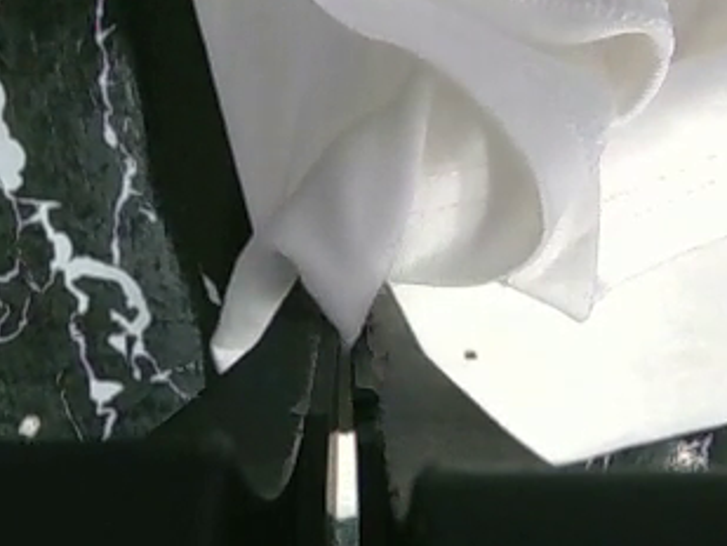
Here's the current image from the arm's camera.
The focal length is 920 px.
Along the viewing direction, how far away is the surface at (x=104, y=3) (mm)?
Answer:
186
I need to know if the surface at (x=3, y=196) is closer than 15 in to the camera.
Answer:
Yes
